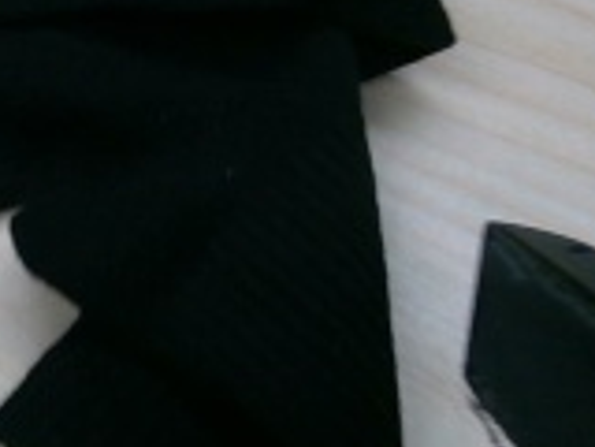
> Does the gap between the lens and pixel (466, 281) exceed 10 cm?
Yes
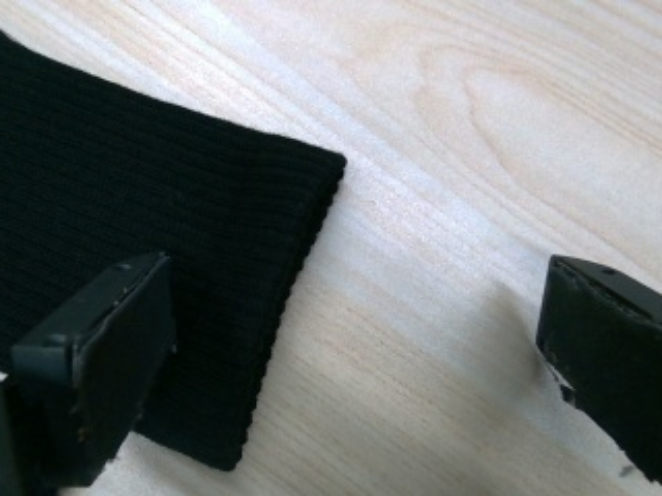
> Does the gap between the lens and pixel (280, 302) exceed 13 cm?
No
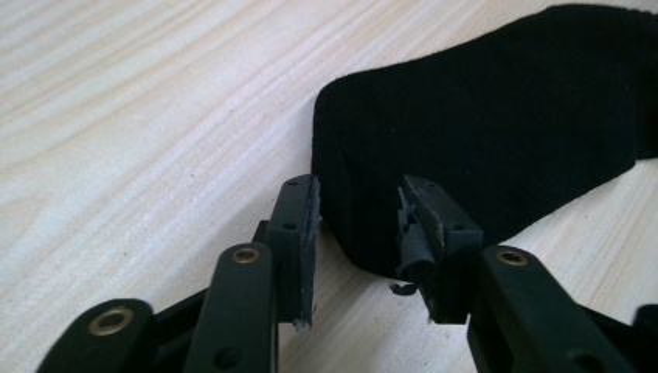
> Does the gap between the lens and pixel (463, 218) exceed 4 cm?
Yes
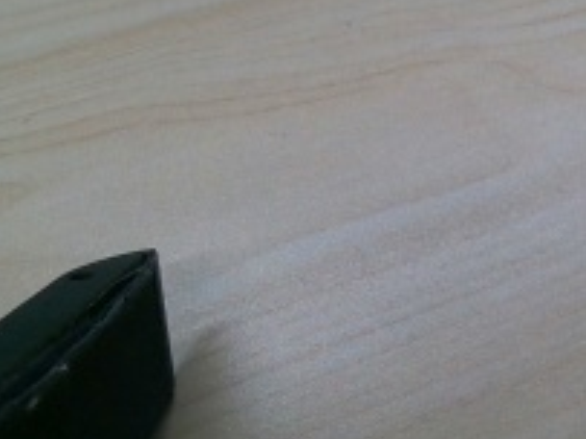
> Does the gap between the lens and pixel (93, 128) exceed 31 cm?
No
